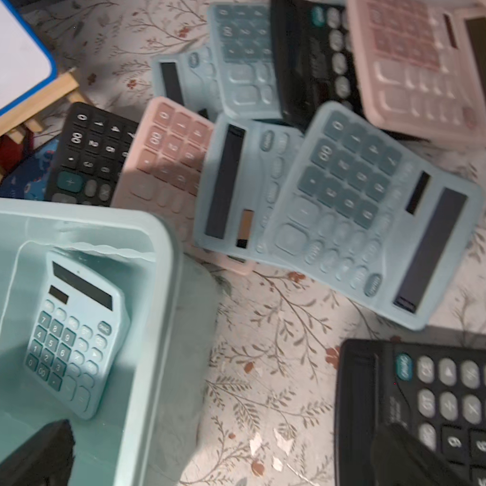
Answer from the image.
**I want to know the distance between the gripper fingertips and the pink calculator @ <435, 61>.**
roughly 29.7 cm

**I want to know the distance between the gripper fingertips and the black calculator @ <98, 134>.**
roughly 32.5 cm

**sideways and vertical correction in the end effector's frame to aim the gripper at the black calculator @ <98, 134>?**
left by 13.7 cm / up by 4.4 cm

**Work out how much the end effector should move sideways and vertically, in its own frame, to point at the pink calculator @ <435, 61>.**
right by 16.2 cm / up by 10.4 cm

